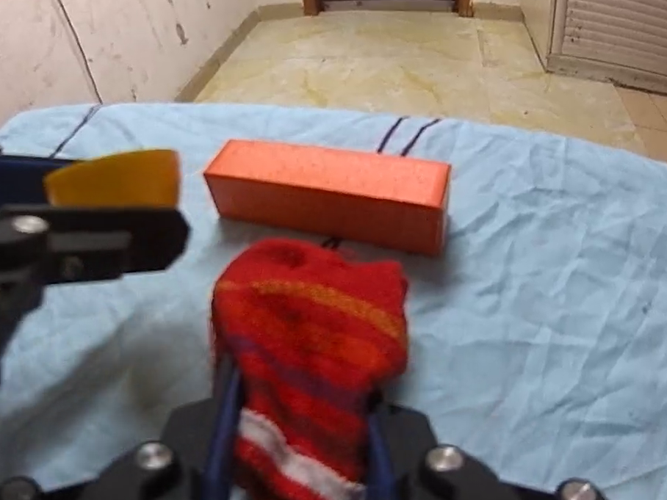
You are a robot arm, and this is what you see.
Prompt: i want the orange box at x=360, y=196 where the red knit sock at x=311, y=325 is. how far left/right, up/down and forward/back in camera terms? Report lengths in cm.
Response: Left by 1.7 cm / down by 3.8 cm / back by 3.4 cm.

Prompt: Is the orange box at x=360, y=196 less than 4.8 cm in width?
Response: Yes.

